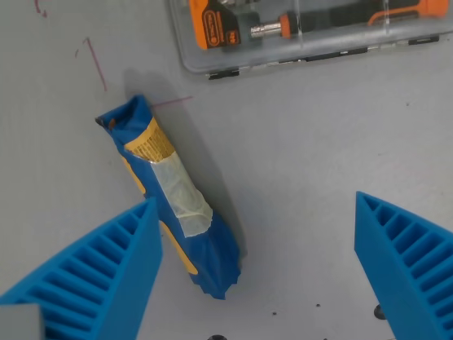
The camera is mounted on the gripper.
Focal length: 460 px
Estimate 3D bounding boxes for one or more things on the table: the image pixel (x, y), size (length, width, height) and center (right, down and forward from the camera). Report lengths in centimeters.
- blue snack wrapper: [208, 249], [15.4, 3.8, 3.7], [-3.1, 2.3, 33.3] cm

